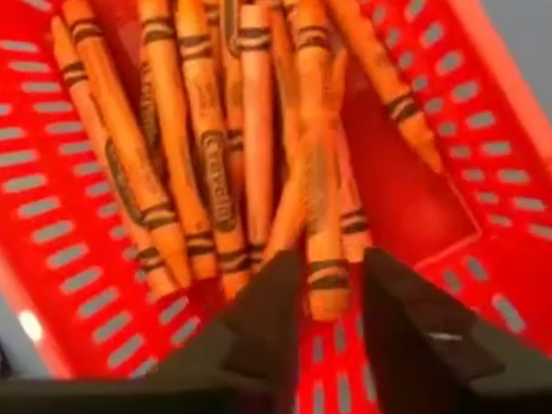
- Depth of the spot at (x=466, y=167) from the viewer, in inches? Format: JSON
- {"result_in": 5.3}
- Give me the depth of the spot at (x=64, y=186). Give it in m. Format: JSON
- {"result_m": 0.143}
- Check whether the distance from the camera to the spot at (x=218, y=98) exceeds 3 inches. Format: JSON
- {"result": true}
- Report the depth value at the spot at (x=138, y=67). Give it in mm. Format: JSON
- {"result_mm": 160}
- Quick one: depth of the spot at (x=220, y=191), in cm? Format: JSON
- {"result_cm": 14.4}
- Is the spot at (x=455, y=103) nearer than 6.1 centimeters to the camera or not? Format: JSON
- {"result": false}
